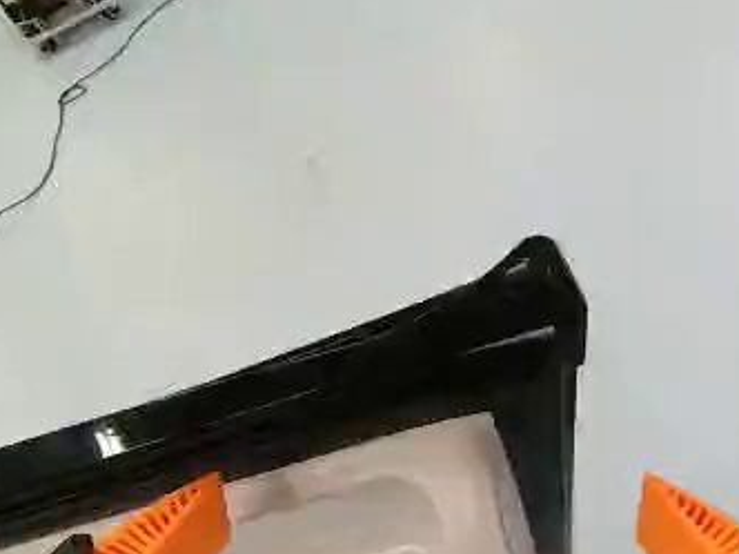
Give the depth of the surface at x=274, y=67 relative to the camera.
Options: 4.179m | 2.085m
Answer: 2.085m
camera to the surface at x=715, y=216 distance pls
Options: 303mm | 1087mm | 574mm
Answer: 1087mm
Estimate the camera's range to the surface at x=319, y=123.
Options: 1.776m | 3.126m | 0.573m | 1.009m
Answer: 1.776m
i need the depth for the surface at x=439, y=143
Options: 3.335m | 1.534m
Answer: 1.534m
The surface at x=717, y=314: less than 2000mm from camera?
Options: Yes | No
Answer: Yes
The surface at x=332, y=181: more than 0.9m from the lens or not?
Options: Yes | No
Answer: Yes
